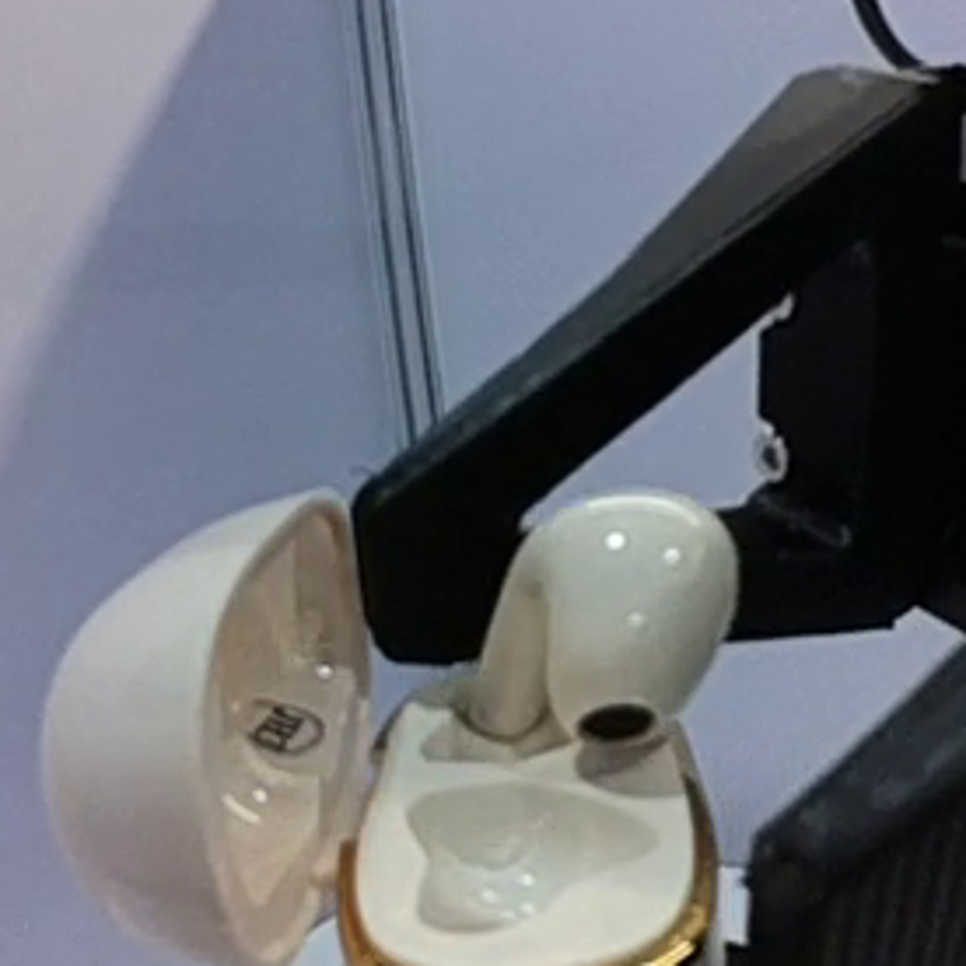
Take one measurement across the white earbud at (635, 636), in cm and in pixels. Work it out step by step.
True size ≈ 1.6 cm
Edge pixels: (506, 588), (710, 664)
Size in the image = √((710 − 506)² + (664 − 588)²) = 218 px
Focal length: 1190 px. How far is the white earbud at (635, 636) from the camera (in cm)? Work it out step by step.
Distance from the camera = focal length × true size / size in the image = 1190 × 1.6 / 218 = 8.7 cm
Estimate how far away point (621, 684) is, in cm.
7.9
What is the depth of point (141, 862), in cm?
6.0
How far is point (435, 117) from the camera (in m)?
0.97
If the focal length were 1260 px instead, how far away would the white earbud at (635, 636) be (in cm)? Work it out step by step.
Distance from the camera = focal length × true size / size in the image = 1260 × 1.6 / 218 = 9.2 cm
